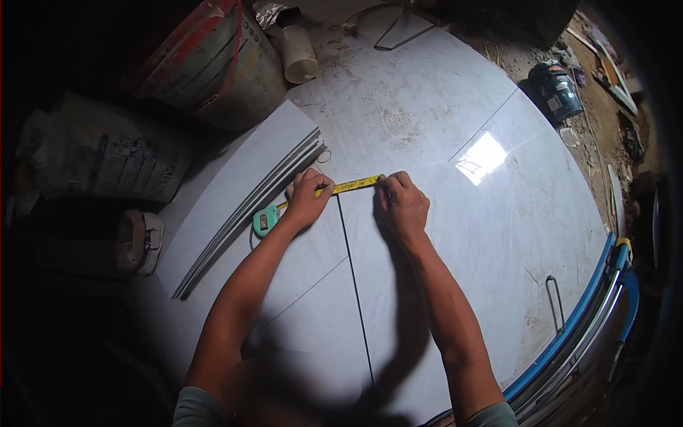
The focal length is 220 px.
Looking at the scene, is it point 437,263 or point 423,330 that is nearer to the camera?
point 437,263

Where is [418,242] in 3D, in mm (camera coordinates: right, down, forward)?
(148, 23, 375)

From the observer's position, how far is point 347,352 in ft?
1.52

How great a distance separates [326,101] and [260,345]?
663 millimetres

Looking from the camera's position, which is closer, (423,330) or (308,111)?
(423,330)

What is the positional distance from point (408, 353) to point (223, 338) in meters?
0.39

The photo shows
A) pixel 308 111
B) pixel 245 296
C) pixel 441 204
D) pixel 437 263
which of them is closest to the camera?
pixel 245 296

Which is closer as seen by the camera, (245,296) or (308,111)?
(245,296)

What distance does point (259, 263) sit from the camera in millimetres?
343

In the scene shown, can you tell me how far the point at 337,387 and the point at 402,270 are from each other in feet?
1.17

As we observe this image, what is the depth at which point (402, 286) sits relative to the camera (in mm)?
427

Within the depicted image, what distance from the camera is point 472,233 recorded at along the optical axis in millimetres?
397

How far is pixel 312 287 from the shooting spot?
486 millimetres

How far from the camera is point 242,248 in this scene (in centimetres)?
55.4

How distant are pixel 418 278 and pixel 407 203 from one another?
0.14 m

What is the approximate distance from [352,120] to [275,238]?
317 millimetres

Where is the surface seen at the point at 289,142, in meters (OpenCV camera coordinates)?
(-0.087, -0.163, 0.381)

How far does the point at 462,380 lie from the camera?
0.22 metres

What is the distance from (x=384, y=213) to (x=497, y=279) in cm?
30.3

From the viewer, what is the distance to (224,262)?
1.845 ft

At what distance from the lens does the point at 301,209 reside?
0.40m

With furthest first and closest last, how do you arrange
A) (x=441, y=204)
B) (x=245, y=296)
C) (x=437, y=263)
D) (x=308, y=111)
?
(x=308, y=111)
(x=441, y=204)
(x=437, y=263)
(x=245, y=296)

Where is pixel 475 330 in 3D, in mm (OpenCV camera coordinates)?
(219, 159, 266)
